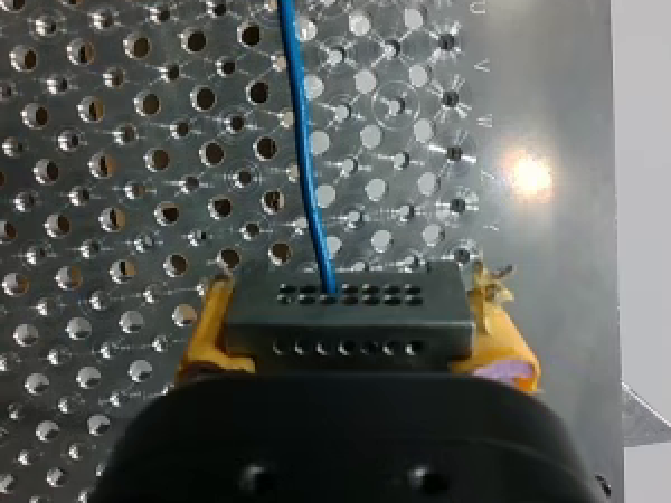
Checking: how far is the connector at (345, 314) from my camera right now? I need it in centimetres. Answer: Approximately 11.8 centimetres.
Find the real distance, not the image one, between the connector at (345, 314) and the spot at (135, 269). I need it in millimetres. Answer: approx 166 millimetres
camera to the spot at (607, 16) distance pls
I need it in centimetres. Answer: 26.5 centimetres from the camera.
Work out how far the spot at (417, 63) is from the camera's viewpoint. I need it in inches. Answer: It's about 10.2 inches away.
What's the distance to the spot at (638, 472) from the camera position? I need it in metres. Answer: It's 0.308 metres away.
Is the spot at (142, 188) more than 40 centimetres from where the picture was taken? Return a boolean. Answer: False
